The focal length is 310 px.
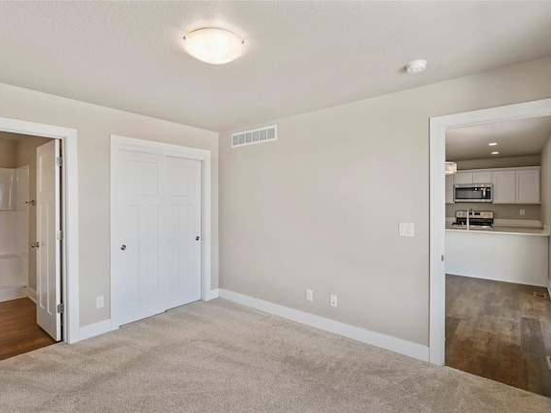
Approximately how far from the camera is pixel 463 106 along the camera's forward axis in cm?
265

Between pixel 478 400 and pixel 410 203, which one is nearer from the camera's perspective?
pixel 478 400

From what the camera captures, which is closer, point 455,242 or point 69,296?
point 69,296

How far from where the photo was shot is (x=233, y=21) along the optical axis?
1.77 meters

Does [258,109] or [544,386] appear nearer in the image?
[544,386]

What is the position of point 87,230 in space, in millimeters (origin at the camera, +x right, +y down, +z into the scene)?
(-1965, 256, 3198)

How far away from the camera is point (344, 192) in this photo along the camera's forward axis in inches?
132

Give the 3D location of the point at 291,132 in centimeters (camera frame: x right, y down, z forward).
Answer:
(19, -89, 375)

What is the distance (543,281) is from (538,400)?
12.6 feet

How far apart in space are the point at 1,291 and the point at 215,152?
3665mm

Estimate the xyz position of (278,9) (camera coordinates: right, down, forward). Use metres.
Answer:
(0.01, -1.05, 1.67)

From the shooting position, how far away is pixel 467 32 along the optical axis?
1.94 meters

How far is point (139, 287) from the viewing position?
3.73 metres

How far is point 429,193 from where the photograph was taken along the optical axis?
9.22ft

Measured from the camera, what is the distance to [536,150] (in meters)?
6.36

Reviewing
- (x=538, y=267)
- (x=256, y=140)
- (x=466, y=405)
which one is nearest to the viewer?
(x=466, y=405)

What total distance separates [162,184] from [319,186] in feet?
6.53

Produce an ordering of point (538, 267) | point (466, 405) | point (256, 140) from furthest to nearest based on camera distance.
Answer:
point (538, 267)
point (256, 140)
point (466, 405)

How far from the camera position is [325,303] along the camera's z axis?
3.52 meters

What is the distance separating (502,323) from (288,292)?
2.50 metres

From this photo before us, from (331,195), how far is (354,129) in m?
0.73

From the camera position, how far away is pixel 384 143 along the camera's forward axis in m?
3.07

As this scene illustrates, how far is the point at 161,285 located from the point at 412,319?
2.93 metres
